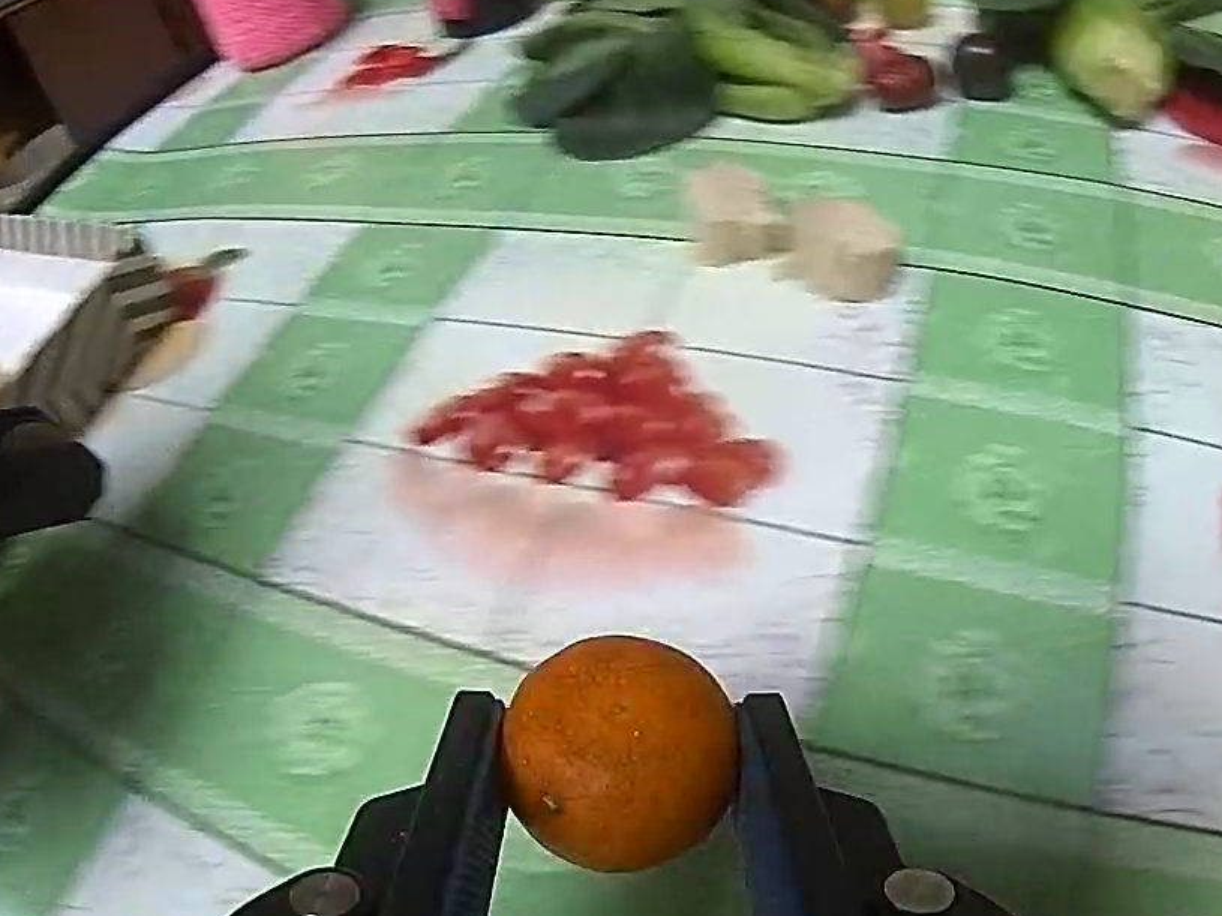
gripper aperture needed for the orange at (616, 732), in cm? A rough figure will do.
Approximately 3 centimetres

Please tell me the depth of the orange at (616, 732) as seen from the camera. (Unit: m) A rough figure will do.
Approximately 0.10 metres

